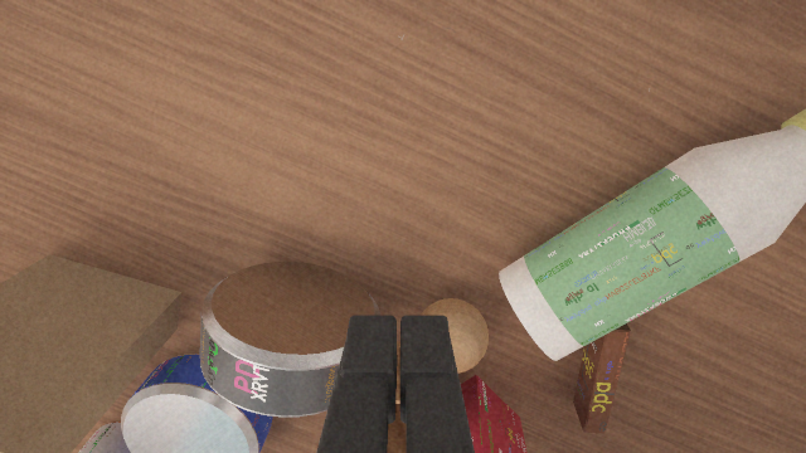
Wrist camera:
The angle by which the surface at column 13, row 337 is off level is 90 deg.
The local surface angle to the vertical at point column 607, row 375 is 90 deg.
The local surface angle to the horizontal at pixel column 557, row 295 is 35 deg.
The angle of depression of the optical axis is 66 deg.
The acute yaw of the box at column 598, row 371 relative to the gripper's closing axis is 89 deg.
